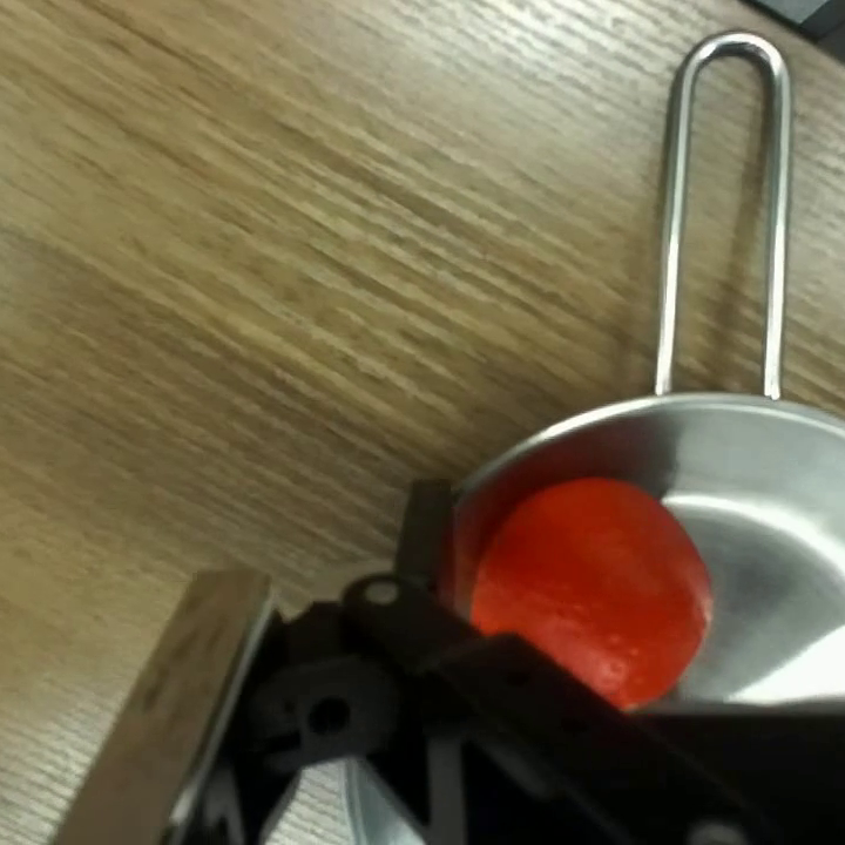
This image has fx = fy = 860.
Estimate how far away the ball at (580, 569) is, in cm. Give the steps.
Real size ≈ 4.7 cm
Edge pixels: (494, 522), (704, 639)
Size in the image = √((704 - 494)² + (639 - 522)²) = 240 px
Distance from the camera = focal length × real size / size in the image = 860 × 4.7 / 240 = 16.8 cm
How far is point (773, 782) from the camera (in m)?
0.085
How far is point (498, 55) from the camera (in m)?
0.167
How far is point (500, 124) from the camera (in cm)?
16.9
